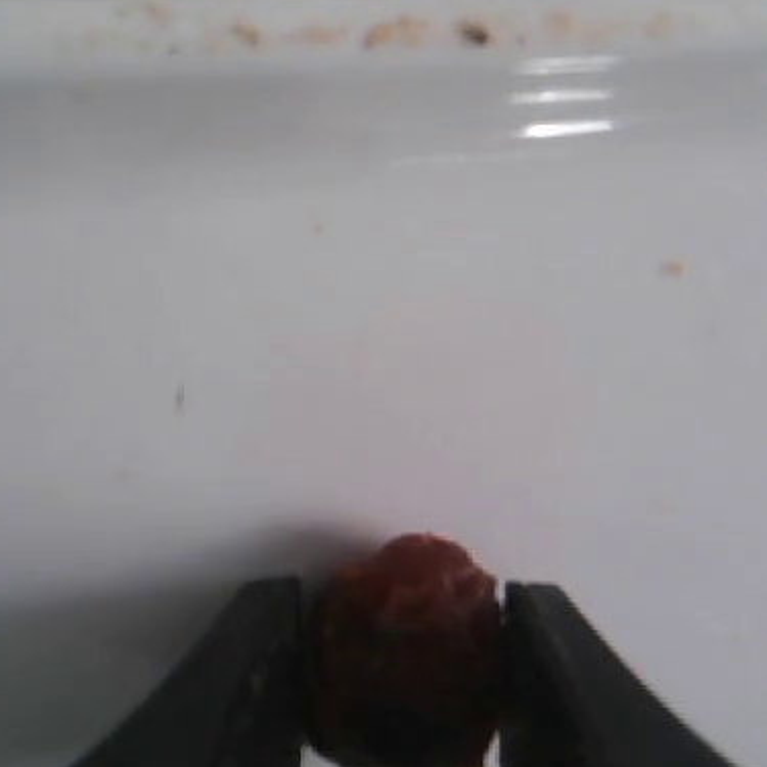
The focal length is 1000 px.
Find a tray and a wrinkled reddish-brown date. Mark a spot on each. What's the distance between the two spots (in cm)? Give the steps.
Tray: pixel (56, 311), depth ≈ 10.4 cm
Wrinkled reddish-brown date: pixel (405, 655), depth ≈ 10.9 cm
Offset across the image ≈ 5.2 cm
Depth offset = 10.9 − 10.4 = 0.5 cm
Distance = √(offset across the image² + depth offset²) = √(5.2² + 0.5²) = 5.2 cm
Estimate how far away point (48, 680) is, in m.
0.12
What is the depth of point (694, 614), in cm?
14.3
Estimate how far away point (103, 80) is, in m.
0.09
